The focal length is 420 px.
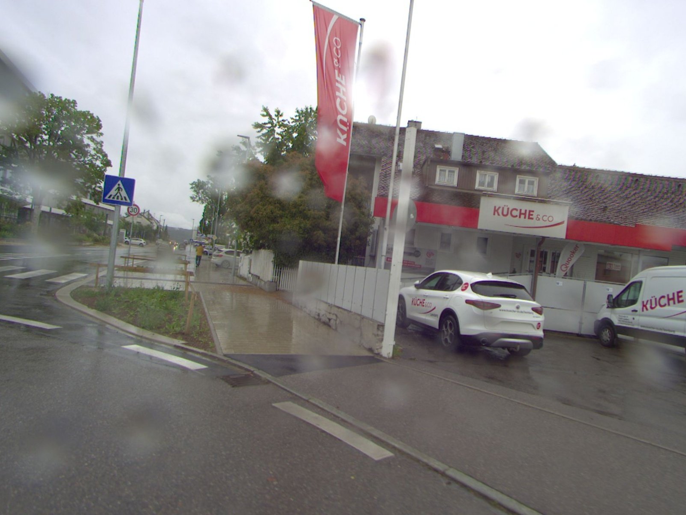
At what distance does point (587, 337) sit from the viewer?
15.0m

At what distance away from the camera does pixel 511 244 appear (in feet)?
53.5

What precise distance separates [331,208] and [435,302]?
8.43 metres

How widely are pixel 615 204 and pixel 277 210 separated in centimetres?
1433

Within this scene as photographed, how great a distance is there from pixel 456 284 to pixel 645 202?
14718 mm

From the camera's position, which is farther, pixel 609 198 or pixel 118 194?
pixel 609 198

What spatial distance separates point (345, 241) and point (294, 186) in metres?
2.83

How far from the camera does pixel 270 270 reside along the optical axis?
17.2m

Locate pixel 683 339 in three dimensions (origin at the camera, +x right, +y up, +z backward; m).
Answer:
(7.98, -1.85, -9.48)

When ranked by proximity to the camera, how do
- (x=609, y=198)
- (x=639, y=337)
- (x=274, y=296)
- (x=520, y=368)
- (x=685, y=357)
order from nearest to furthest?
(x=520, y=368), (x=685, y=357), (x=639, y=337), (x=274, y=296), (x=609, y=198)

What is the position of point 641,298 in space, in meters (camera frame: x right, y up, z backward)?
(8.08, -1.07, -11.04)

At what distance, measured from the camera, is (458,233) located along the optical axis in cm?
1648

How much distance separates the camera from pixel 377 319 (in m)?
7.57

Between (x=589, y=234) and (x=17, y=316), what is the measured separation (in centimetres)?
1457

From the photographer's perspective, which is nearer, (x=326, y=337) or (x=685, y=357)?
(x=326, y=337)

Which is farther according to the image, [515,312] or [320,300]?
[320,300]

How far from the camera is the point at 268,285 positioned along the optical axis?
16942 millimetres

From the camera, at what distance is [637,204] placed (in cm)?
1789

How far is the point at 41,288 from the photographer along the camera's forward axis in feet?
36.8

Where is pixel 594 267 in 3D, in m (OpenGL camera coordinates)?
(10.52, -0.40, -17.20)

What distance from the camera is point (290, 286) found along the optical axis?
1699 cm

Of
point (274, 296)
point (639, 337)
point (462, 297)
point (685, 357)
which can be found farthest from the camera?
point (274, 296)

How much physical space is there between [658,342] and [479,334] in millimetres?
5891
